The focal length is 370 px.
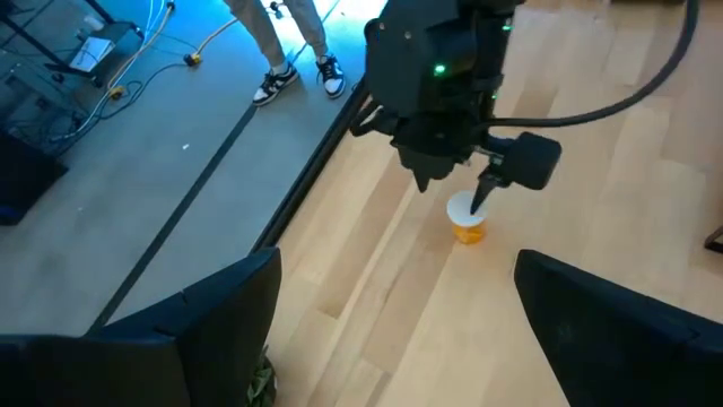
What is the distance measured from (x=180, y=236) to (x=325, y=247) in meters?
1.522

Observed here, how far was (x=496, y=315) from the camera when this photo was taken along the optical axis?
419mm

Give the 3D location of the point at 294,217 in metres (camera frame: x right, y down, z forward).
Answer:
(-0.109, 0.016, 0.565)

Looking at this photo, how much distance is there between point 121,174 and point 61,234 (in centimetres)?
45.5

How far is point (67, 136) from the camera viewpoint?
243.9 centimetres

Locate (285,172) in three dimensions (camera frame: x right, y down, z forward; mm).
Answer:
(-386, -168, 1780)

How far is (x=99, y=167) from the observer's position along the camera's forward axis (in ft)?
7.332

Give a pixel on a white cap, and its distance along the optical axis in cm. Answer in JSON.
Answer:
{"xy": [465, 218], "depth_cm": 41.6}

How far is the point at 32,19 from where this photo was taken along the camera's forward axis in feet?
9.038

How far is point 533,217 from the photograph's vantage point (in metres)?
0.460

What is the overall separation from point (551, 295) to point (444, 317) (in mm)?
367

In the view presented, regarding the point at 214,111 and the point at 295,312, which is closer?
the point at 295,312

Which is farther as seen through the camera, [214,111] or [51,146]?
[51,146]

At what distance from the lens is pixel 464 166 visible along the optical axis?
52.4cm

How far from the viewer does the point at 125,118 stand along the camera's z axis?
2407 mm

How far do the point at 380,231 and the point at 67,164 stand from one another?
2.702 meters

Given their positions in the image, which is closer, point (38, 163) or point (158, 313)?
point (158, 313)

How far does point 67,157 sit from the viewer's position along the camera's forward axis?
2386 millimetres
